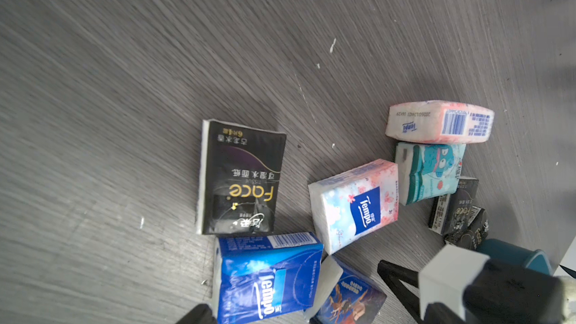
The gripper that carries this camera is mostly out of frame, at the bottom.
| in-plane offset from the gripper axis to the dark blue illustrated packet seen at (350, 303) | right by 3.1 cm, then down by 8.2 cm |
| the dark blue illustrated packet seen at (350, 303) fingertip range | 11.2 cm |
